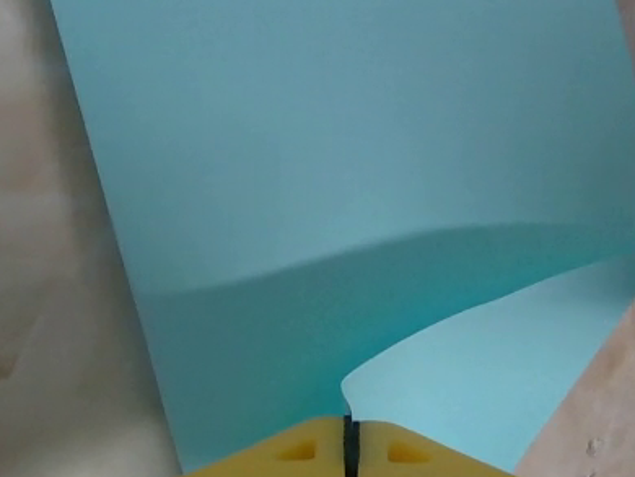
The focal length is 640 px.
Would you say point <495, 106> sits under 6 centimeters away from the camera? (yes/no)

No

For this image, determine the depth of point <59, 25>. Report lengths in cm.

11.0

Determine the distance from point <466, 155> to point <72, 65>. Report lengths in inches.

2.9

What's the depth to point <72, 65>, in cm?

11.1

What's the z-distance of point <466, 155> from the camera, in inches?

4.9

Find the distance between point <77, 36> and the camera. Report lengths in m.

0.110

